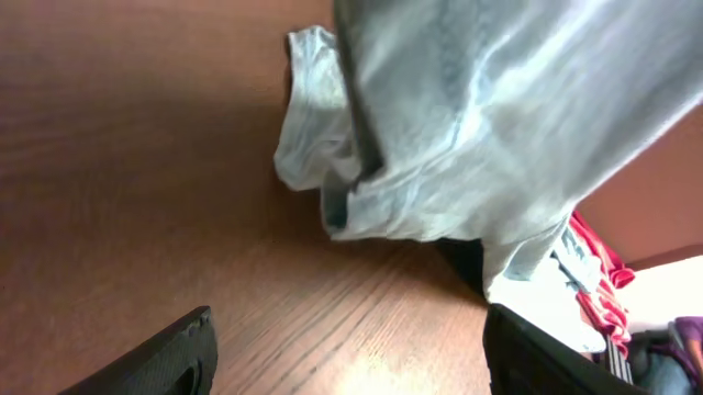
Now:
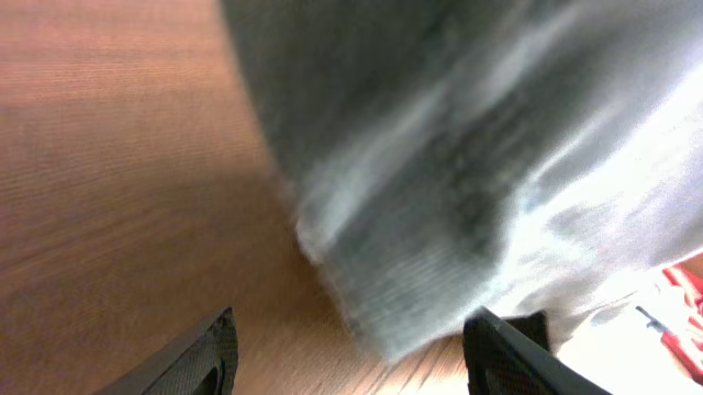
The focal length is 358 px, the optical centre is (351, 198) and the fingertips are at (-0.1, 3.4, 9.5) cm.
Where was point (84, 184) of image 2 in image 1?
[71, 86]
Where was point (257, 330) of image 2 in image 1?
[234, 242]
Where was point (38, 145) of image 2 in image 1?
[23, 41]
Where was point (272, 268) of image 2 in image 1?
[251, 190]
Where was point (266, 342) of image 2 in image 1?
[241, 254]
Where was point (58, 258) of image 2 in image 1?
[51, 151]
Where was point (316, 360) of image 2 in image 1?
[286, 274]
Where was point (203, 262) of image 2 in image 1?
[186, 176]
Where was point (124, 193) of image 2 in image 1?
[111, 101]
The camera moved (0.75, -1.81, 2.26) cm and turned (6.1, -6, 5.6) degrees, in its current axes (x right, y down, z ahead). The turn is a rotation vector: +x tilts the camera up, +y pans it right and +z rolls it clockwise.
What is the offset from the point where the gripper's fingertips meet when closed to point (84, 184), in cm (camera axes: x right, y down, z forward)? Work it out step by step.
Match in image 1: (71, 86)
Lens distortion: small
With the camera's turn undone = (71, 86) rotated by (-6.1, 6, -5.6) degrees = (126, 156)
Parallax in x = 126 - 84 = 42 px
Pixels from centre = 126 - 351 = -225 px
Depth = (focal length * move right - pixels from centre * move ahead) / parallax = (358 * 0.75 - (-225) * 2.26) / 42 = (268.5 - (-508.5)) / 42 = 777 / 42 = 18.5 cm
Right of the camera ≈ -14.0 cm
Down from the camera ≈ -0.7 cm
Offset = (right, down, depth) - fingertips = (-14.0, -0.7, 18.5) - (-0.1, 3.4, 9.5) = (-13.9, -4.1, 9.0) cm
Would closing now pinch that exact spot? no
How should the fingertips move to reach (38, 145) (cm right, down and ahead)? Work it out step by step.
Match in image 1: (23, 41)
Lens distortion: small
With the camera's turn undone = (23, 41) rotated by (-6.1, 6, -5.6) degrees = (85, 122)
Parallax in x = 85 - 38 = 47 px
Pixels from centre = 85 - 351 = -266 px
Depth = (focal length * move right - pixels from centre * move ahead) / parallax = (358 * 0.75 - (-266) * 2.26) / 47 = (268.5 - (-601.16)) / 47 = 869.66 / 47 = 18.5 cm
Right of the camera ≈ -16.4 cm
Down from the camera ≈ -2.8 cm
Offset = (right, down, depth) - fingertips = (-16.4, -2.8, 18.5) - (-0.1, 3.4, 9.5) = (-16.3, -6.2, 9.0) cm
Would closing now pinch that exact spot? no
